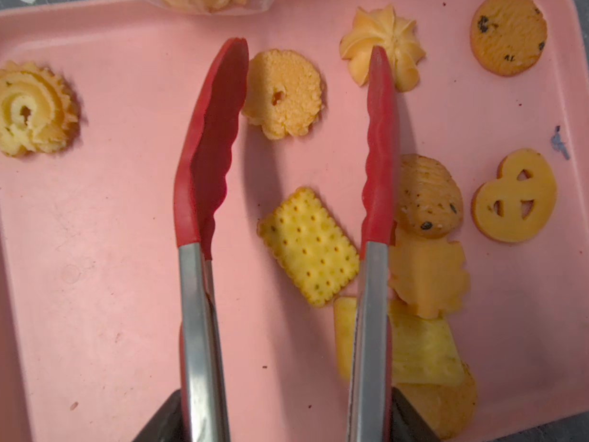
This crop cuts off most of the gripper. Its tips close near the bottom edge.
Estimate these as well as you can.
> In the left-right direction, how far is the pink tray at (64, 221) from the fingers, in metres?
left by 0.105 metres
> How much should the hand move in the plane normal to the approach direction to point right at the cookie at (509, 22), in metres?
right by 0.116 metres / up by 0.104 metres
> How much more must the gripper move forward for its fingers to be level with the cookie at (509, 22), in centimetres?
about 13.6 centimetres
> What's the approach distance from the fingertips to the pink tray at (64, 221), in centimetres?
about 7.1 centimetres
